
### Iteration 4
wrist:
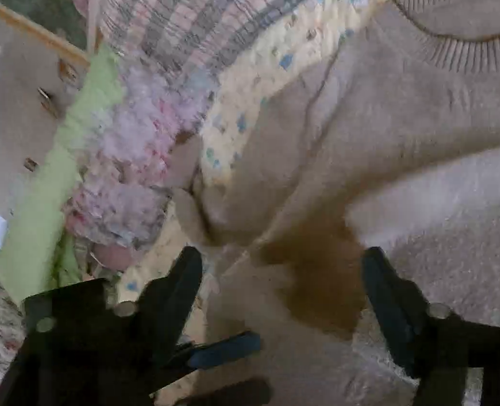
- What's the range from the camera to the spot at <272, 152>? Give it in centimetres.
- 28.6 centimetres

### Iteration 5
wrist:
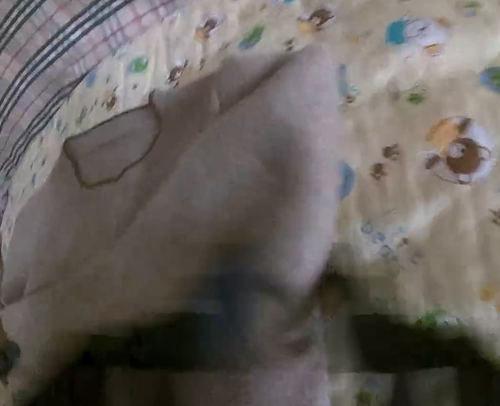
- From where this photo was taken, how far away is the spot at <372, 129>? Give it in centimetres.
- 12.6 centimetres

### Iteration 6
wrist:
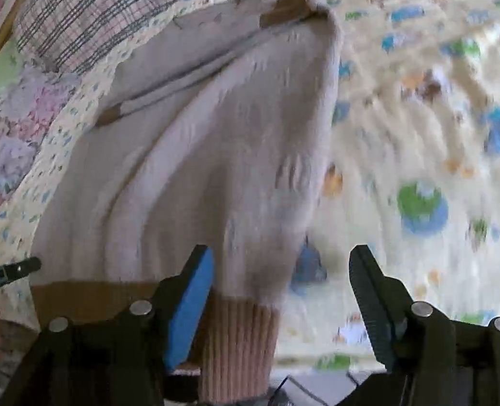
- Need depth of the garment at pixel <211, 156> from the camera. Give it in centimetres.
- 22.0 centimetres
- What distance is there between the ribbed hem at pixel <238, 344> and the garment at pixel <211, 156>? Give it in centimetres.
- 13.5 centimetres
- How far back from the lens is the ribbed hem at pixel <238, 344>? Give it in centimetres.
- 14.3 centimetres
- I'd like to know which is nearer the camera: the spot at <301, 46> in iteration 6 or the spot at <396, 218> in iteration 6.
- the spot at <396, 218> in iteration 6
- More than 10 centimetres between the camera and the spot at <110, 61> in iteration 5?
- yes

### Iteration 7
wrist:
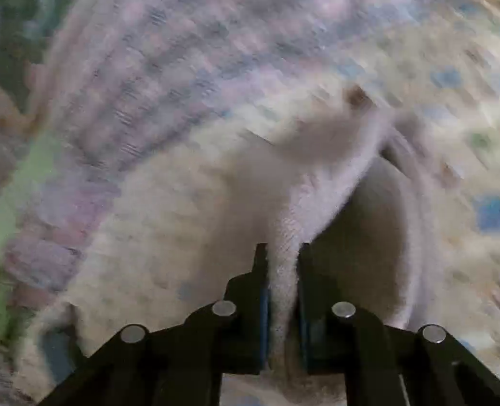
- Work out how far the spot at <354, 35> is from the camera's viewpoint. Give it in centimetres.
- 37.4 centimetres
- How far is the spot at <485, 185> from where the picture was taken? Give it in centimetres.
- 16.5 centimetres
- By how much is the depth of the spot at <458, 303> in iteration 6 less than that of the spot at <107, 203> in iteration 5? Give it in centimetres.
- 13.1 centimetres
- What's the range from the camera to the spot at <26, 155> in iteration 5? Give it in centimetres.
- 47.1 centimetres
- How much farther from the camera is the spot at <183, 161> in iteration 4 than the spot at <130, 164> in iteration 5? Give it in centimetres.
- 36.2 centimetres
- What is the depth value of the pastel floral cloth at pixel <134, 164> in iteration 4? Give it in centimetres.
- 59.7 centimetres
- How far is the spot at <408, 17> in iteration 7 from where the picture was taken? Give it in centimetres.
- 31.8 centimetres
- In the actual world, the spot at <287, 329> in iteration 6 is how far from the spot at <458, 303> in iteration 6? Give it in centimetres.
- 8.9 centimetres
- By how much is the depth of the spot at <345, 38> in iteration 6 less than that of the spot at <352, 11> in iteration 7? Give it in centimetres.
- 11.8 centimetres
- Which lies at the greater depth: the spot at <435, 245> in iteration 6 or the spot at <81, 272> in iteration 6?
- the spot at <81, 272> in iteration 6
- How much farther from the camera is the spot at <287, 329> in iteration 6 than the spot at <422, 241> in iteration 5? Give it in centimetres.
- 5.1 centimetres
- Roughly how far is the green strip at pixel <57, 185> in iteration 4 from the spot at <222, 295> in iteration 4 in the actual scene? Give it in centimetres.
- 52.8 centimetres
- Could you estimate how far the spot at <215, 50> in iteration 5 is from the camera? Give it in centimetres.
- 22.7 centimetres
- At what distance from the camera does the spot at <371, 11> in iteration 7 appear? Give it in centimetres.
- 33.7 centimetres
